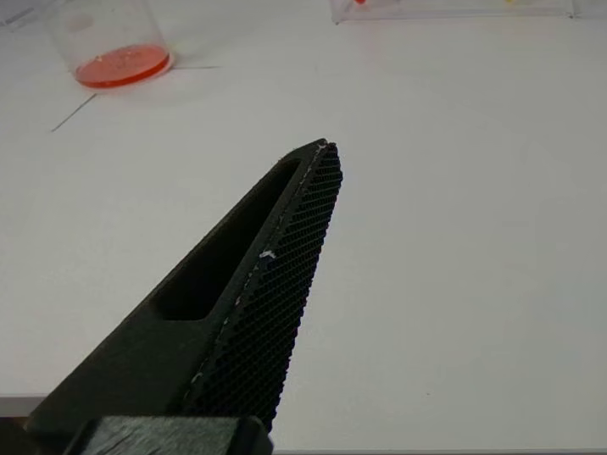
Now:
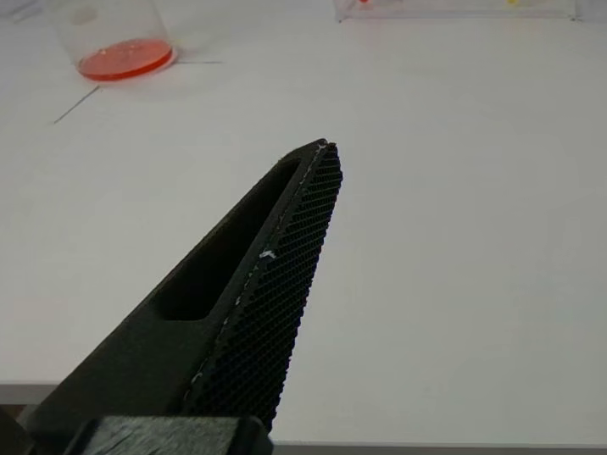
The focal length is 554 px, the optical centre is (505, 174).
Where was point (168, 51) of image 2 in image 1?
[165, 56]
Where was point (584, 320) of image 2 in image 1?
[586, 321]
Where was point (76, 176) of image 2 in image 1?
[74, 184]
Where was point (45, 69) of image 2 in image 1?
[42, 77]
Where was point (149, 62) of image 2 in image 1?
[146, 68]
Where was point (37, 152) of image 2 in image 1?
[35, 161]
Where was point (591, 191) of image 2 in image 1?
[591, 189]
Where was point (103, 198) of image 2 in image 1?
[101, 206]
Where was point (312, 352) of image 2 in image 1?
[312, 357]
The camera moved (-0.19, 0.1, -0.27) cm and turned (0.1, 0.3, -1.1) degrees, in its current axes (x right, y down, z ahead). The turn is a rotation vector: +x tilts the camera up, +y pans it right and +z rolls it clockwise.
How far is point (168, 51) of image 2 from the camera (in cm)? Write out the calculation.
In image 1: (165, 56)
Lens distortion: small
Without the rotation = (165, 56) rotated by (-0.1, -0.3, 1.1) degrees = (163, 50)
Disparity in x = 163 - 168 = -5 px, too small to triangulate
Depth ≈ 48.0 cm
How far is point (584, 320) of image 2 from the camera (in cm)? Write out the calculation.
In image 1: (586, 321)
Lens distortion: small
Without the rotation = (586, 321) rotated by (-0.1, -0.3, 1.1) degrees = (580, 323)
Disparity in x = 580 - 584 = -4 px, too small to triangulate
Depth ≈ 26.5 cm
